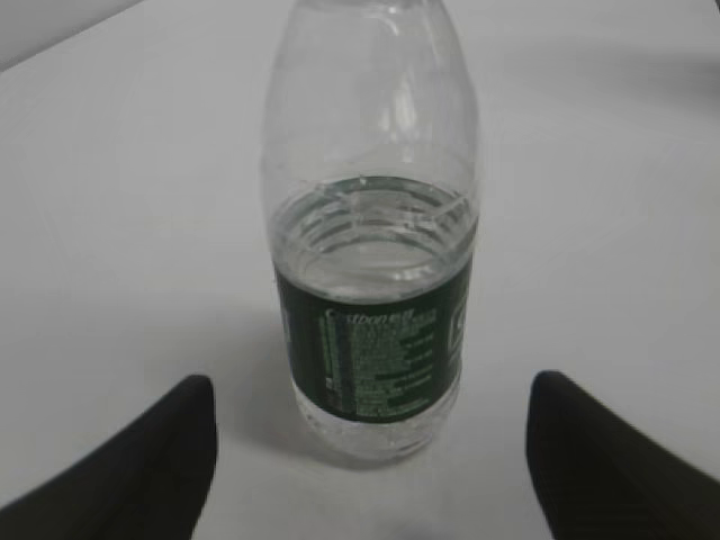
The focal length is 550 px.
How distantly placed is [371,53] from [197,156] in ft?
0.578

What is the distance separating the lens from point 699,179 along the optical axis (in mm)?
308

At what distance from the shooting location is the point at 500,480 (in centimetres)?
18.6

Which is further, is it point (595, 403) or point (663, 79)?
point (663, 79)

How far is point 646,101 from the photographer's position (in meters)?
0.378

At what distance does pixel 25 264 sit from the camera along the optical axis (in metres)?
0.273

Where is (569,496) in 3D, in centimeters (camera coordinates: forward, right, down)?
(9.9, 3.7, 4.3)

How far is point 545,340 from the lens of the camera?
229mm

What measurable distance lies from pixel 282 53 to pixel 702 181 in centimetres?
31.7

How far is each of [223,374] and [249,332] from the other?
2.3 cm

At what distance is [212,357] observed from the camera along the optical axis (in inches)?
9.03

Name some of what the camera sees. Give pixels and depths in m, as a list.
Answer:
- bottle [376, 246]: 0.152 m

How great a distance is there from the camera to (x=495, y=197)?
0.996 ft

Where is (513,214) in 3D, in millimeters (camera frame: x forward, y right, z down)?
(292, 81, -20)

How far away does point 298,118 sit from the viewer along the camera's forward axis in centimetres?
36.3

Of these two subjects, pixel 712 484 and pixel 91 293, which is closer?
pixel 712 484

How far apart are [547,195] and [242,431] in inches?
7.91

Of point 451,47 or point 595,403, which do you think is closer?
point 595,403
